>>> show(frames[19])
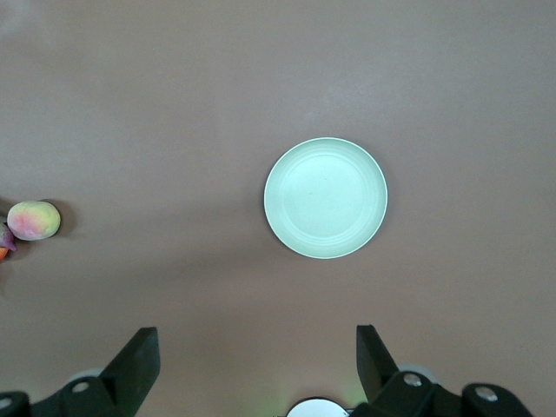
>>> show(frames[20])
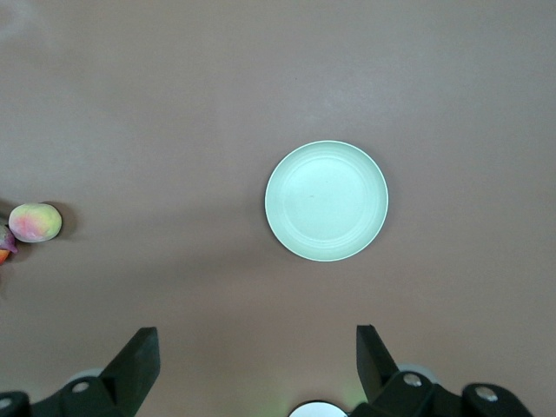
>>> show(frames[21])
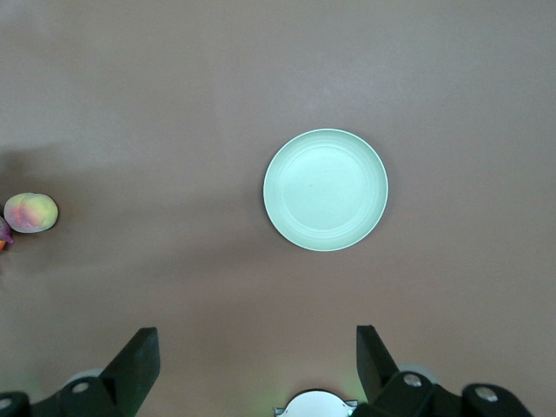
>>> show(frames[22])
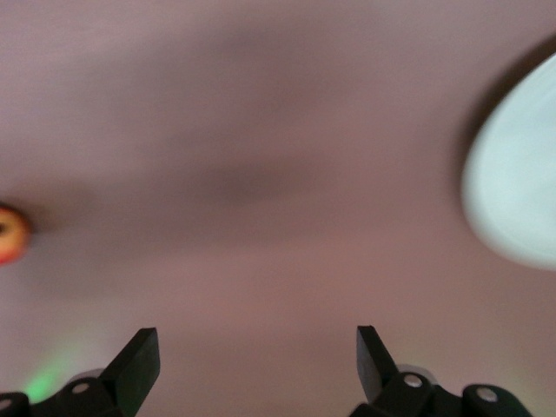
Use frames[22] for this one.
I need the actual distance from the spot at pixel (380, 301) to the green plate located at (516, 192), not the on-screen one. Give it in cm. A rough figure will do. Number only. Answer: 19
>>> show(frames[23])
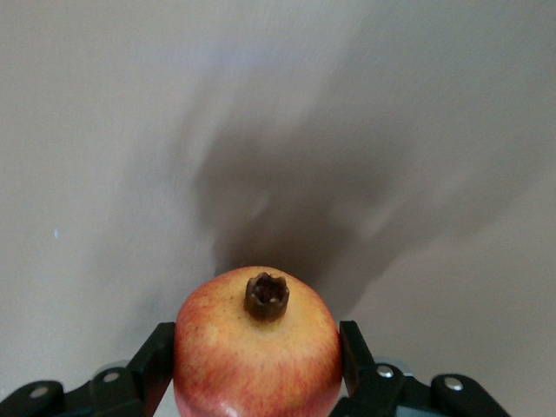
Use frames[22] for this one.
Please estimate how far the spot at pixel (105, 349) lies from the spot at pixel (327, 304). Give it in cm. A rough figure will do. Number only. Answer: 42
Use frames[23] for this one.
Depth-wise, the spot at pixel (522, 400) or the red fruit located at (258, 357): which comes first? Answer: red fruit located at (258, 357)
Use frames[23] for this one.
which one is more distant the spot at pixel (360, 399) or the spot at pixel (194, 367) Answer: spot at pixel (194, 367)
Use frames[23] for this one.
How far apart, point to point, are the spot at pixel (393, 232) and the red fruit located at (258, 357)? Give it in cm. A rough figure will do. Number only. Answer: 9
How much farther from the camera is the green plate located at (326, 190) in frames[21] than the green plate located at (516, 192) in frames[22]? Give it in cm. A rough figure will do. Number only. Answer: 32
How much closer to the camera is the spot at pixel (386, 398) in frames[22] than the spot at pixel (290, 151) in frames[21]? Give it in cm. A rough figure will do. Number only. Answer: 51
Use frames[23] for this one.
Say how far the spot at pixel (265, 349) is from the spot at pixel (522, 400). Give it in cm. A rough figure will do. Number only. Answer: 19
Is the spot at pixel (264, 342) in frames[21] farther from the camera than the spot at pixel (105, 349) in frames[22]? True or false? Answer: True.
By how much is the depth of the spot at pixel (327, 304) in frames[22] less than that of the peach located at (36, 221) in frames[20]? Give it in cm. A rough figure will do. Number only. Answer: 17
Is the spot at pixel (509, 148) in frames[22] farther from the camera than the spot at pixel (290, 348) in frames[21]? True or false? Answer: False.
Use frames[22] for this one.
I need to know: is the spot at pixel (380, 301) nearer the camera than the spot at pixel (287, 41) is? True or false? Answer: False.
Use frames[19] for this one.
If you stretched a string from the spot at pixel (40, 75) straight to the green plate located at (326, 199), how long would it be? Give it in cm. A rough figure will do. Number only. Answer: 58
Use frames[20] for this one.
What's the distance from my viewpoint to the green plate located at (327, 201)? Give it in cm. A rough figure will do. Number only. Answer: 64
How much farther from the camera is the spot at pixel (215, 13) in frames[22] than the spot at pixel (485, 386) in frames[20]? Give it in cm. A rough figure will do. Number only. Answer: 17
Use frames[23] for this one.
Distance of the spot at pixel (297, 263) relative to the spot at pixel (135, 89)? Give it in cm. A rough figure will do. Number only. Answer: 11
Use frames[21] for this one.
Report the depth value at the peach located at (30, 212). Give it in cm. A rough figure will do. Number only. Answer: 60
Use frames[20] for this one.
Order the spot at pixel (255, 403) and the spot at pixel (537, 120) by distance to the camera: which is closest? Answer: spot at pixel (537, 120)
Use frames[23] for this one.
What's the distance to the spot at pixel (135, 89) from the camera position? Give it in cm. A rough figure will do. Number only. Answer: 14
